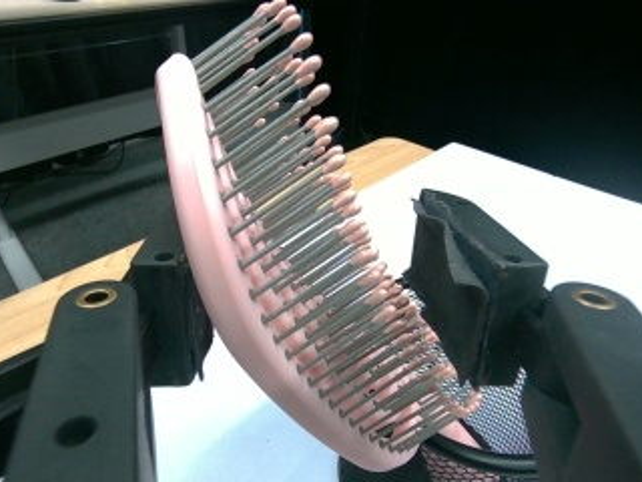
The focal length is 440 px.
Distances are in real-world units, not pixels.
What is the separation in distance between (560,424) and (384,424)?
0.115 feet

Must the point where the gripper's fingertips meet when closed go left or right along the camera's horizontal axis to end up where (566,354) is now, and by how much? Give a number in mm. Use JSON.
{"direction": "right", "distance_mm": 35}

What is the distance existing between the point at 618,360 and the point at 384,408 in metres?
0.047

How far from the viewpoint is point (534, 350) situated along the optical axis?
0.081 m

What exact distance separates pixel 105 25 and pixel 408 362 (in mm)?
1011

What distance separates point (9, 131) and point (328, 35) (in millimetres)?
1046

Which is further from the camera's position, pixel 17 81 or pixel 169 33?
pixel 169 33

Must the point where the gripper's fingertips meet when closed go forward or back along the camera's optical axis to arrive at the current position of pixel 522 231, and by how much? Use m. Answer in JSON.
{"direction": "forward", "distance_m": 0.302}

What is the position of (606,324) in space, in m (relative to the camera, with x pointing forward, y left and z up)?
(0.071, -0.044, -0.013)

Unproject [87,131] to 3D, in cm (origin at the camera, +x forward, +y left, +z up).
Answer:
(146.9, 82.5, 38.6)

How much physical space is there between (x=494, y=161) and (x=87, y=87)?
4.863ft

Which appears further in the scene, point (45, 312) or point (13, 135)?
point (13, 135)

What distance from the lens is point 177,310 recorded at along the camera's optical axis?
7.9cm

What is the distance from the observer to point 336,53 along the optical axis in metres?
1.356

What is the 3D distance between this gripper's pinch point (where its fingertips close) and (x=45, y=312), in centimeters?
29.8

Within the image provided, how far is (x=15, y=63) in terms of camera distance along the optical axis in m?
1.281

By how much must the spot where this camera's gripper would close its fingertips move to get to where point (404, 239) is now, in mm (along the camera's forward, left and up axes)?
(280, -71, 7)

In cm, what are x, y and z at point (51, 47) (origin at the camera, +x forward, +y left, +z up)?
(134.8, 88.3, 63.4)

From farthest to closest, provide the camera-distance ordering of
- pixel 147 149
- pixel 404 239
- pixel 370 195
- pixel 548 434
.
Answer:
pixel 147 149, pixel 370 195, pixel 404 239, pixel 548 434

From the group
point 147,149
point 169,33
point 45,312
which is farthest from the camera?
point 147,149

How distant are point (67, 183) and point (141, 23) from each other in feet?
3.566

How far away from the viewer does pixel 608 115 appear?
92.9 cm

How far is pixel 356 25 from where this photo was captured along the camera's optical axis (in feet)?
4.162

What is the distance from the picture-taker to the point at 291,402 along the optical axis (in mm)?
82

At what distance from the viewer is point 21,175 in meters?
1.658

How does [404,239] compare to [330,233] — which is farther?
[404,239]

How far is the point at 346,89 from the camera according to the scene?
54.85 inches
